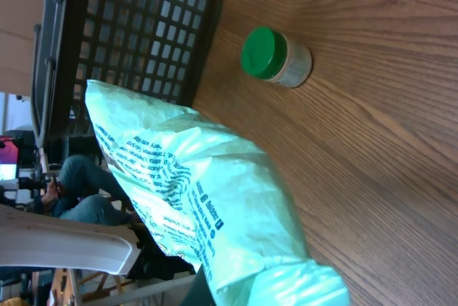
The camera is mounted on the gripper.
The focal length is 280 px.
[request] How far does the camera sit from the jar at pixel [277, 60]? No need to be exact.
[reply] ~0.36 meters.
[request] What width must the gripper clear to close on the jar at pixel [277, 60]? No need to be exact.
[reply] ~0.06 meters.
[request] Give me a length estimate for the jar at pixel [277, 60]. No need to be exact.
[reply] ~0.10 meters.
